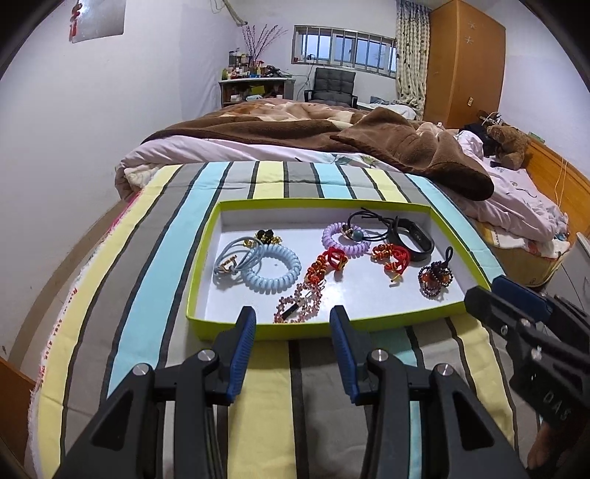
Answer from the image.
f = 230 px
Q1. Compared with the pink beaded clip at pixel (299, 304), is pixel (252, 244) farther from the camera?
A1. Yes.

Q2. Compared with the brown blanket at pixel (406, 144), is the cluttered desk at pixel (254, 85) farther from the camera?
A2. Yes.

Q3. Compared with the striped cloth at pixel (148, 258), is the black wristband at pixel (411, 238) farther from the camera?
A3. Yes.

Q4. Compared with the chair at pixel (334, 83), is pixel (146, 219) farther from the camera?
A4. No.

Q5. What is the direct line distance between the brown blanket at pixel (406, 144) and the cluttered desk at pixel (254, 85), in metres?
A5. approx 2.216 metres

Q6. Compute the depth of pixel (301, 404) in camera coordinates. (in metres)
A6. Estimated at 0.131 metres.

